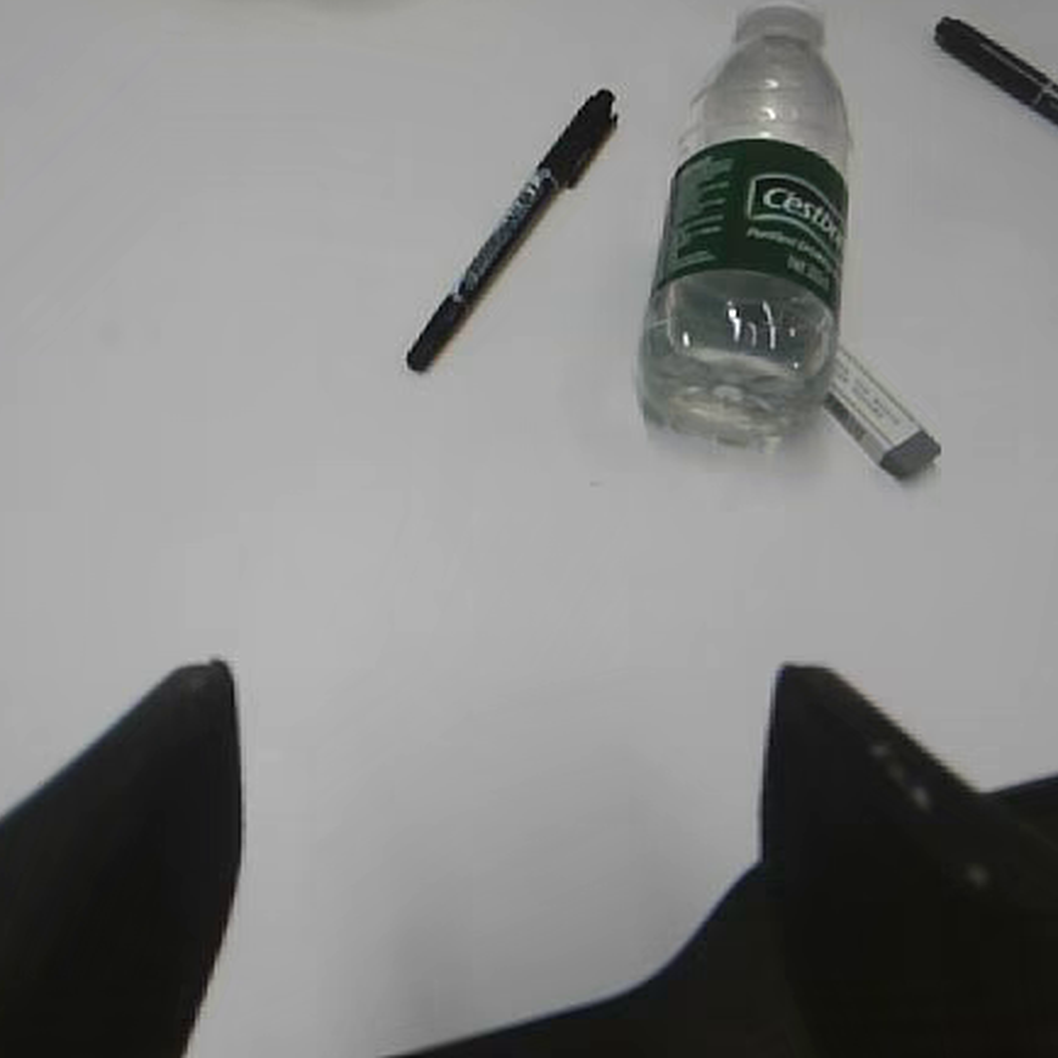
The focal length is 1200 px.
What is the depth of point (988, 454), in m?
0.394
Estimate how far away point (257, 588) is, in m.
0.365
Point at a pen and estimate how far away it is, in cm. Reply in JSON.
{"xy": [557, 174], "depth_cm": 43.9}
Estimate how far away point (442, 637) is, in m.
0.358
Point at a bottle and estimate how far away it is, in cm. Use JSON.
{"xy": [734, 357], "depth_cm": 35.7}
